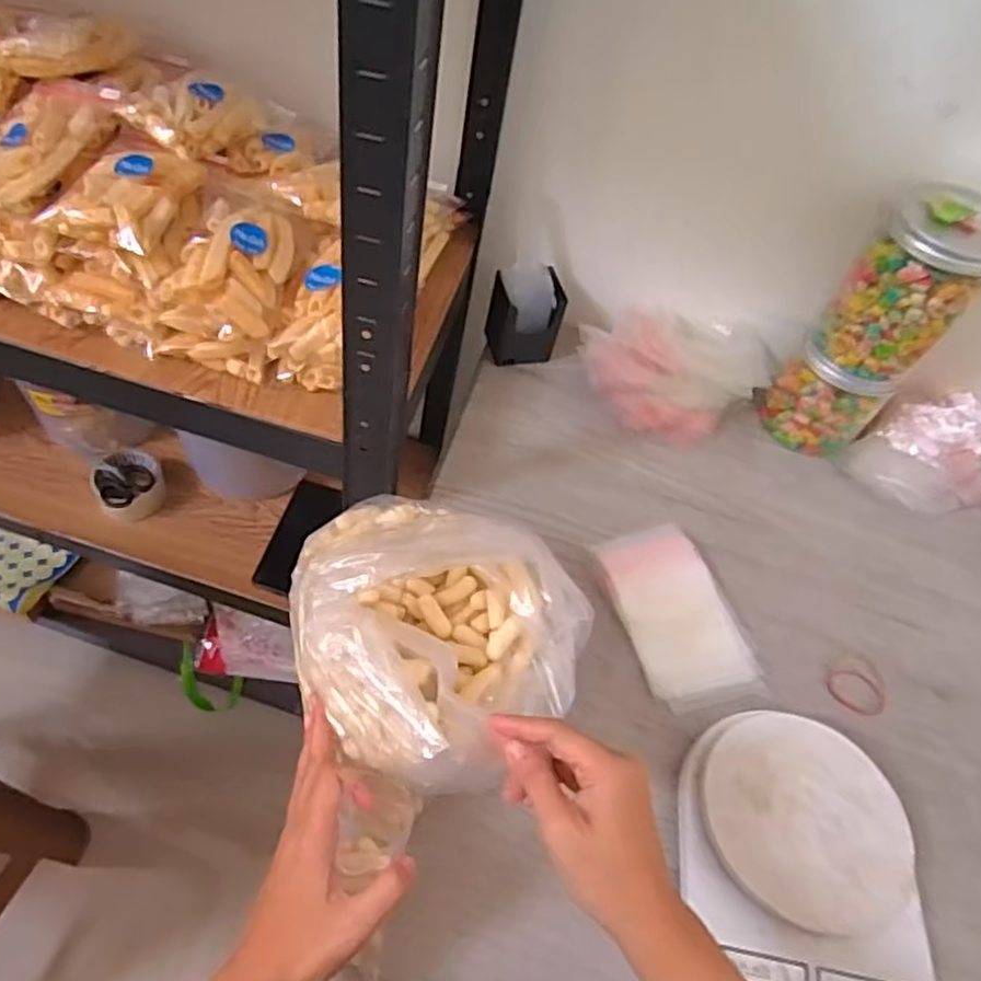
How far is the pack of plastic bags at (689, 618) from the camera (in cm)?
59.8
